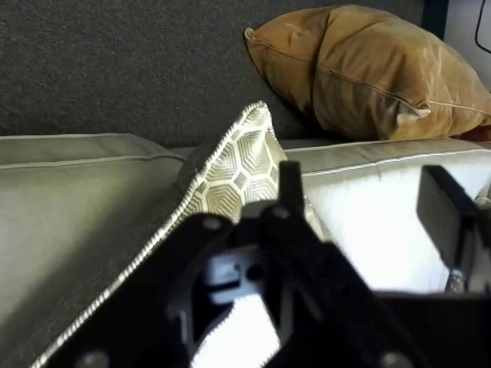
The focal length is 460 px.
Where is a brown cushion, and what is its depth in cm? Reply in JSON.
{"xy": [368, 73], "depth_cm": 104.1}
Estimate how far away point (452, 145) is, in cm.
108.7
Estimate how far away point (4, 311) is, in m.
0.418
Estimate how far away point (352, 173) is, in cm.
80.9
